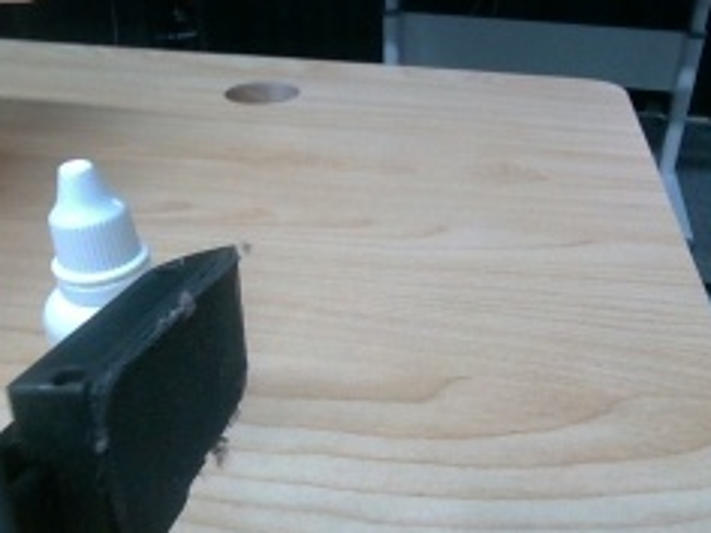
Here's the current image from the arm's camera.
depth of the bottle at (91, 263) Maybe 149 mm.
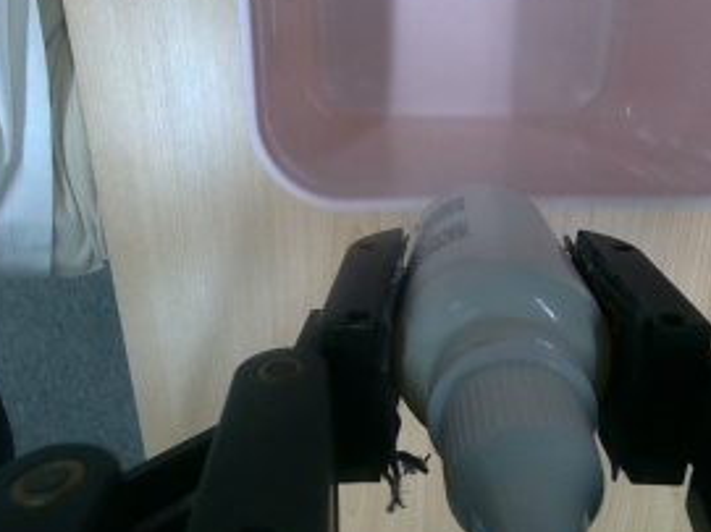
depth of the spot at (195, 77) Maybe 273 mm.
